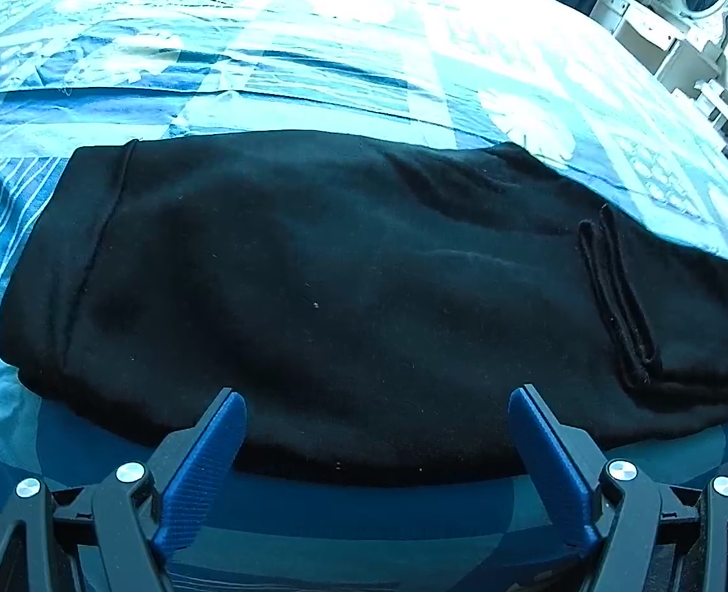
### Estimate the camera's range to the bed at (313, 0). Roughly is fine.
0.44 m

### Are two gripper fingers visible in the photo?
Yes, two are visible.

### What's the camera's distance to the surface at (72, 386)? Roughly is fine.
0.12 m

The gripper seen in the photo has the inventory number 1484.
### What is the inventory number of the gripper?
Inventory number 1484.

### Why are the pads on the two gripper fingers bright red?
The pads on the gripper fingers are blue, not red.

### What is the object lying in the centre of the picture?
It is a folded piece of black fabric, possibly a garment.

